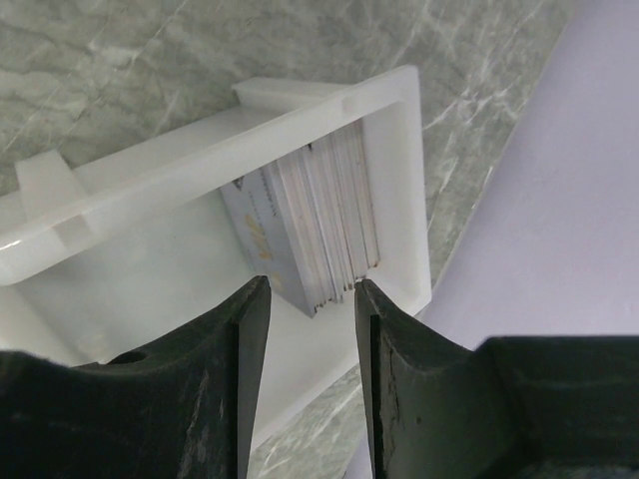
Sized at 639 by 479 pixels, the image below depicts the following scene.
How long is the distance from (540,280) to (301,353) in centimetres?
27.5

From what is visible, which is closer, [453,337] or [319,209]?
[319,209]

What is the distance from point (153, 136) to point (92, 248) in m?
0.055

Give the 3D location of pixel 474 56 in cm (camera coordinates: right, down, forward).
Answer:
(10.8, -13.2, 28.6)

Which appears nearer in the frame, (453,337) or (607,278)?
(607,278)

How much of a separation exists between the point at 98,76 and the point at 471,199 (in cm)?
29.7

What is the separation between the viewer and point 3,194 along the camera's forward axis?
0.474 ft

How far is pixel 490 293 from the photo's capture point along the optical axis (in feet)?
1.265

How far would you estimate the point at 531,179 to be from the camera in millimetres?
392

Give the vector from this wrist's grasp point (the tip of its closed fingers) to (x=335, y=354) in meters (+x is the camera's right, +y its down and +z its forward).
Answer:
(0.007, 0.037, 0.028)

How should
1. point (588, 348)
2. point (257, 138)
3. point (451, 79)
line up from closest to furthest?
point (588, 348)
point (257, 138)
point (451, 79)

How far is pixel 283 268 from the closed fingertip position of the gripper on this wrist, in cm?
4.1

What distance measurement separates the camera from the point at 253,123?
15.7 cm

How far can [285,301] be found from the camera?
0.205 meters

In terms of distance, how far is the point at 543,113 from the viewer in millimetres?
398

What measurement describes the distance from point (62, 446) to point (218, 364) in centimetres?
4.2

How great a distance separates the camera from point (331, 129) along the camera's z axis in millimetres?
129

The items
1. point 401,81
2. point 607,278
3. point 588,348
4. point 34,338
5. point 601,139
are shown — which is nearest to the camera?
point 588,348

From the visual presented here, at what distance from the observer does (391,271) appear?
20.3cm

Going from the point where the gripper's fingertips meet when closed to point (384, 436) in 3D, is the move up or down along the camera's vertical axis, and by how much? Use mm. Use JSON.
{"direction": "down", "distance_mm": 23}

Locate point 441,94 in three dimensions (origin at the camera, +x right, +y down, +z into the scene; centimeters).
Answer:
(8.1, -10.1, 27.7)

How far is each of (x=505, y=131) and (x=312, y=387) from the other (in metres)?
0.291

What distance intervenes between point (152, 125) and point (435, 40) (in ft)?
0.619

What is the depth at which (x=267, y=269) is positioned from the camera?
0.669 ft

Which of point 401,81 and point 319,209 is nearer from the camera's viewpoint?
point 401,81

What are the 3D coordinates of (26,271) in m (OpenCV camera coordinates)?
(-0.069, 0.008, 0.089)

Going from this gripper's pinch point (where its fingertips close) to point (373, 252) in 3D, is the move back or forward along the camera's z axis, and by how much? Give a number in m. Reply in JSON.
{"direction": "forward", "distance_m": 0.048}
